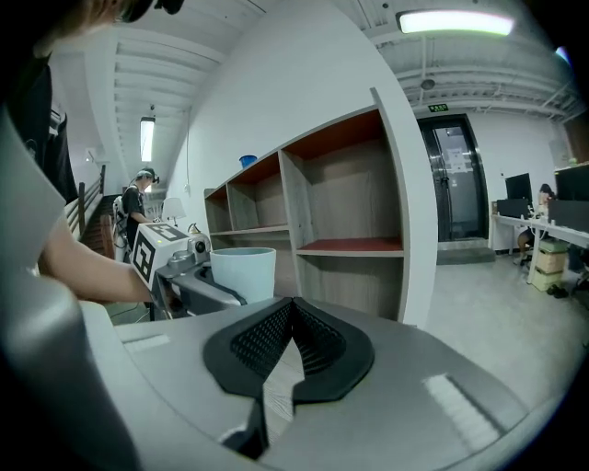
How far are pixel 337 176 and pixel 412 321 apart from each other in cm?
49.6

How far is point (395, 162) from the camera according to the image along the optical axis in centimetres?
19.3

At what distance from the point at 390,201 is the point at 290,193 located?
0.849 ft

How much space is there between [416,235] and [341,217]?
207 mm

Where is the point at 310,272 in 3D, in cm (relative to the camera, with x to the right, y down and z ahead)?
(4.6, 12.3, 40.9)

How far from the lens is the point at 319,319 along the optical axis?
0.071 metres

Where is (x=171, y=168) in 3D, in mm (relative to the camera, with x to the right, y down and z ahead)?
(-2631, -1347, 2222)

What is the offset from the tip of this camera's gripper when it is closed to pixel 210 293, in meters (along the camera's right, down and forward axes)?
(-0.075, 0.006, 0.008)

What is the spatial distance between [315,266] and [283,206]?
0.252 metres

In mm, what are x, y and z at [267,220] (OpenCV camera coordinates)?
(-122, -51, 598)

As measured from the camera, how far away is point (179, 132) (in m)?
1.652

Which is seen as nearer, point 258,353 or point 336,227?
point 258,353

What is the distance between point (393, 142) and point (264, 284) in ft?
0.982

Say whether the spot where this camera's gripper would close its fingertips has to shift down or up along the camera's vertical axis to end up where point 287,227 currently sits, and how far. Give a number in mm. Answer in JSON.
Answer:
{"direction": "up", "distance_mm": 64}

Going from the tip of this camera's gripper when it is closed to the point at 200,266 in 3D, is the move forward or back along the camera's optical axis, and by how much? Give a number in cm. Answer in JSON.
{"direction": "forward", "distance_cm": 6.7}

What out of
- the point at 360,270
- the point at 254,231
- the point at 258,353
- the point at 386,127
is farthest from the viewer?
the point at 254,231

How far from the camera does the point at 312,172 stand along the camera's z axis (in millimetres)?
427

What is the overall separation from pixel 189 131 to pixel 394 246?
91.31 inches

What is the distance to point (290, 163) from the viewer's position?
35.7 centimetres

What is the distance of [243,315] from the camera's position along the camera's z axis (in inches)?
2.78

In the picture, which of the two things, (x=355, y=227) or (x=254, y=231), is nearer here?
(x=355, y=227)

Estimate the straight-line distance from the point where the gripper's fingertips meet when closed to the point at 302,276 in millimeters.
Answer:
280

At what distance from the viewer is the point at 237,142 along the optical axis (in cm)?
65.8

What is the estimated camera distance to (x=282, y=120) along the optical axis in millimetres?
461

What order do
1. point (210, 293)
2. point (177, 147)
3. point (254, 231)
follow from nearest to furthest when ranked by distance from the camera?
point (210, 293), point (254, 231), point (177, 147)

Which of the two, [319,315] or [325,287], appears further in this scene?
[325,287]

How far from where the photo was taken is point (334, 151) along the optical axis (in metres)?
0.371
